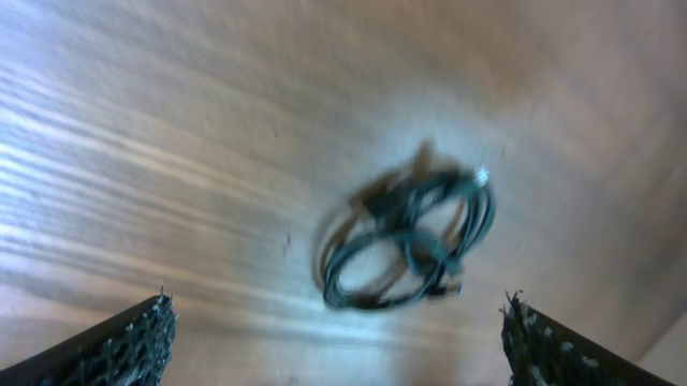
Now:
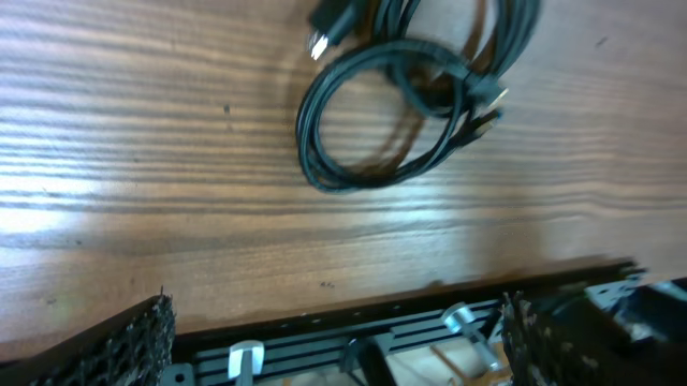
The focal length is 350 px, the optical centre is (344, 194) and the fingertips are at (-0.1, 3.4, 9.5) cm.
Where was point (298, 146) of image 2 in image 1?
[325, 272]
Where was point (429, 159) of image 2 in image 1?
[406, 300]
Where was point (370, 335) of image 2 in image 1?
out of view
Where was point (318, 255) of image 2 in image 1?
[299, 354]
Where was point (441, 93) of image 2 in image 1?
[424, 260]
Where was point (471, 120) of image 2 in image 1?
[440, 283]
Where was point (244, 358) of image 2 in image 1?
out of view
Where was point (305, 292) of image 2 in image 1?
[277, 381]
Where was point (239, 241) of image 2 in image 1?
[249, 333]
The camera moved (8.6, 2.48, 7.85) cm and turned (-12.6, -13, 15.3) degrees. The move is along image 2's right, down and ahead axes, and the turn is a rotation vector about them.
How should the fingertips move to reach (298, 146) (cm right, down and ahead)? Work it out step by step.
Match in image 1: (325, 272)
Lens distortion: small
With the camera's turn undone = (325, 272) rotated by (12.6, 13, -15.3) degrees = (415, 187)
Parallax in x = 415 - 298 = 117 px
Pixels from centre = 415 - 344 = 71 px
Depth = (focal length * move right - pixels from centre * move ahead) / parallax = (350 * 8.6 - 71 * 7.85) / 117 = (3010 - 557.35) / 117 = 2452.65 / 117 = 21.0 cm
Right of the camera = (x - centre x) * depth / focal length = (298 - 344) * 21.0 / 350 = -2.8 cm
Down from the camera = (y - centre y) * depth / focal length = (146 - 194) * 21.0 / 350 = -2.9 cm
From the fingertips = (right, down, depth) - fingertips = (-2.8, -2.9, 21.0) - (-0.1, 3.4, 9.5) = (-2.7, -6.3, 11.5) cm
Between the fingers? no
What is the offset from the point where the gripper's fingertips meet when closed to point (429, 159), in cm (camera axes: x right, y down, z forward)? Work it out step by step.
Match in image 1: (406, 300)
Lens distortion: small
With the camera's turn undone = (406, 300) rotated by (12.6, 13, -15.3) degrees = (505, 194)
Parallax in x = 505 - 429 = 76 px
Pixels from centre = 505 - 344 = 161 px
Depth = (focal length * move right - pixels from centre * move ahead) / parallax = (350 * 8.6 - 161 * 7.85) / 76 = (3010 - 1263.85) / 76 = 1746.15 / 76 = 23.0 cm
Right of the camera = (x - centre x) * depth / focal length = (429 - 344) * 23.0 / 350 = 5.6 cm
Down from the camera = (y - centre y) * depth / focal length = (159 - 194) * 23.0 / 350 = -2.3 cm
From the fingertips = (right, down, depth) - fingertips = (5.6, -2.3, 23.0) - (-0.1, 3.4, 9.5) = (5.7, -5.7, 13.5) cm
Between the fingers? no
